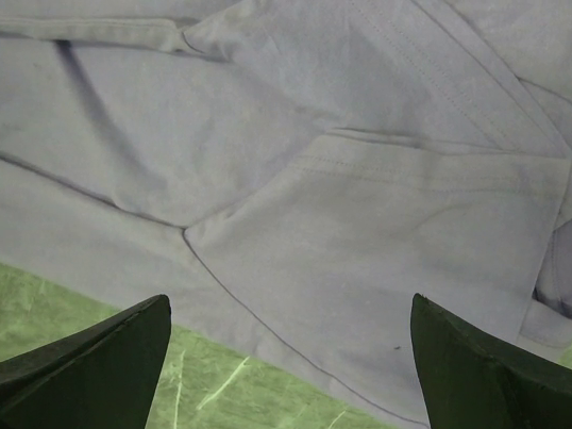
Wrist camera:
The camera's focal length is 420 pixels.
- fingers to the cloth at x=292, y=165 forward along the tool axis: 4.6 inches.
